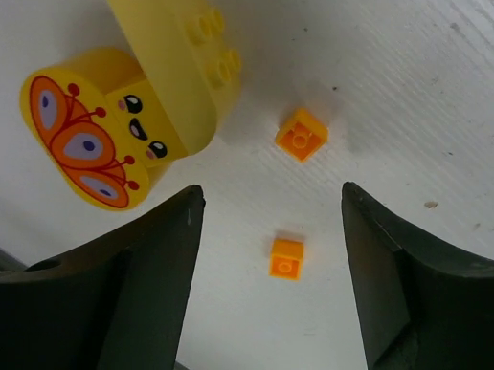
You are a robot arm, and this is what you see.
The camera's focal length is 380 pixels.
What does the small orange lego at <301, 136> measure across?
1.7 cm

distance camera the small orange lego at <301, 136>
15.3 cm

